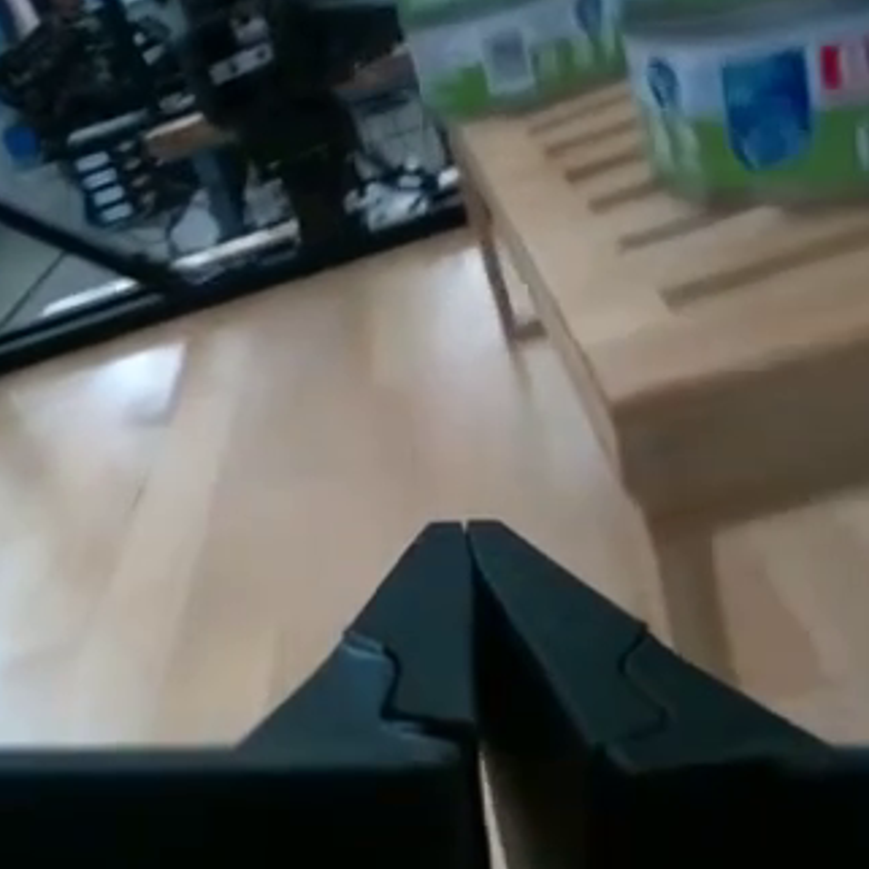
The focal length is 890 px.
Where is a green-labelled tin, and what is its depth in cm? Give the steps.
Location: (518, 58)
Endpoints: (507, 8), (536, 104)
Apparent span = √((536 − 507)² + (104 − 8)²) = 100 px
Real span ≈ 3.1 cm
Depth = focal length × real span ÷ apparent span = 890 × 3.1 ÷ 100 = 27.6 cm
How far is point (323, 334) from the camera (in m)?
0.689
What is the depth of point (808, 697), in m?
0.281
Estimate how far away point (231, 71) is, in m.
0.539
